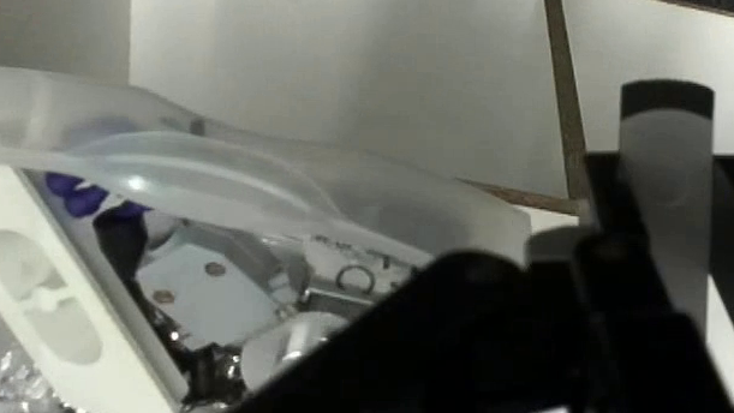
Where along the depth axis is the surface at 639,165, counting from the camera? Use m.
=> Seen from the camera, the surface at 639,165 lies at a depth of 0.152 m.
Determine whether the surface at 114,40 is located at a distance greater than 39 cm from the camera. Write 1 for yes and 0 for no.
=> 1
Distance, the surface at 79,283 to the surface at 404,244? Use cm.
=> Straight-line distance, the surface at 79,283 to the surface at 404,244: 9.0 cm.
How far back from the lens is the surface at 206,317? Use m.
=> The surface at 206,317 sits 0.251 m from the camera.
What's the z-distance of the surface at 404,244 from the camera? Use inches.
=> The camera sees the surface at 404,244 at a depth of 8.0 in.
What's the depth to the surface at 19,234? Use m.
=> The estimated depth of the surface at 19,234 from the camera is 0.243 m.
